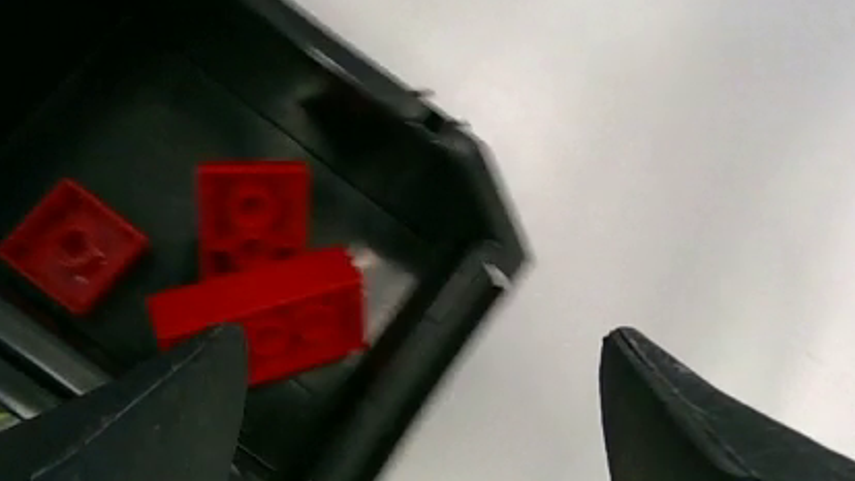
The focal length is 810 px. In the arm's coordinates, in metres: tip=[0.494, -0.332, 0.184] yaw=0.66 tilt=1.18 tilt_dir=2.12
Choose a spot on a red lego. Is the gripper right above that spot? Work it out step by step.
Red lego: at (75, 244)
Going straight down, the gripper lands at: (324, 408)
Gap right in the image ≈ -0.083 m
Gap up in the image ≈ 0.045 m
Image right, in the arm's axes = (cos(yaw), sin(yaw)) = (cos(0.66), sin(0.66)) = (0.790, 0.613)
Image up, in the arm's axes = (-sin(yaw), cos(yaw)) = (-0.613, 0.790)
Move = gap right × image right + gap up × image up = -0.083 × (0.790, 0.613) + 0.045 × (-0.613, 0.790) = (-0.093, -0.015) m
Goal = tip + move = (0.494, -0.332) + (-0.093, -0.015) = (0.401, -0.347) m
Length of the move = √((-0.093)² + (-0.015)²) = 0.094 m
Lined up (within 0.02 m)? 0.094 ≥ 0.02, so no
